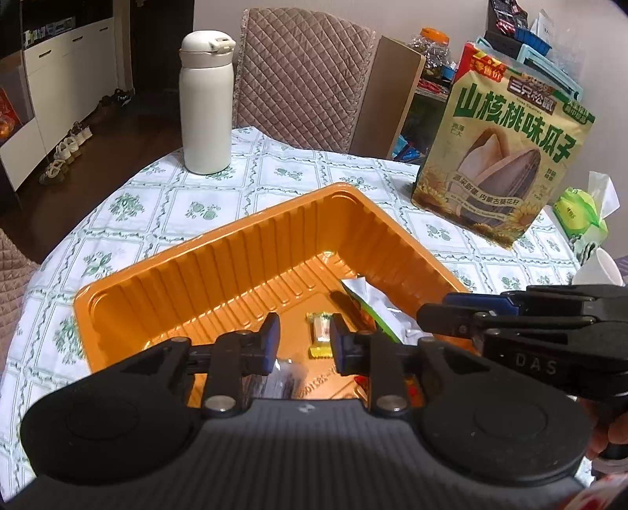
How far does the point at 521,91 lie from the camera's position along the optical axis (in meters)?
0.225

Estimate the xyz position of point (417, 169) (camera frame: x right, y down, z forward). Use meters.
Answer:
(0.191, -0.137, 0.468)

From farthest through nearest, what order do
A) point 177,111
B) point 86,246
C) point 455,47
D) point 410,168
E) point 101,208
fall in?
point 177,111, point 455,47, point 410,168, point 101,208, point 86,246

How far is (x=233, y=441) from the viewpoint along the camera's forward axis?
4.8 centimetres

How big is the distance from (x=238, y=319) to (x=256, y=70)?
0.858 metres

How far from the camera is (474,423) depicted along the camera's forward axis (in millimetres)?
47

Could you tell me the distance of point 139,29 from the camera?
180.1 centimetres

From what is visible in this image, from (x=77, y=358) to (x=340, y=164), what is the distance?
1.377 ft

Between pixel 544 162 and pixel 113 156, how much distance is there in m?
2.090

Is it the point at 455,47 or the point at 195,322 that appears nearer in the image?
the point at 195,322

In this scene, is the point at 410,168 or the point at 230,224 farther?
the point at 410,168

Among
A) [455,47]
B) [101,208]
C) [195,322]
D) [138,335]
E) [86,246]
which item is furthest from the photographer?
[455,47]

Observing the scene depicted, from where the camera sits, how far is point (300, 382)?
204mm

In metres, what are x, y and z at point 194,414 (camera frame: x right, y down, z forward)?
(-0.025, 0.038, 0.055)

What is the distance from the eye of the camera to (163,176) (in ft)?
1.151

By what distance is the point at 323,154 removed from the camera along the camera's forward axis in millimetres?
444

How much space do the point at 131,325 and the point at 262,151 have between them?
1.045 ft

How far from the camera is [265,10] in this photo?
676 mm

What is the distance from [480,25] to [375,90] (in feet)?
2.000

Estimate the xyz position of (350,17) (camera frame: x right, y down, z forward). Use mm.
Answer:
(166, -871, 844)

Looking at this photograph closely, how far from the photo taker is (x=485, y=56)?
0.219 metres

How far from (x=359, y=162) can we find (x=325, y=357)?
32.1 cm

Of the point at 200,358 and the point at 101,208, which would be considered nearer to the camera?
the point at 200,358
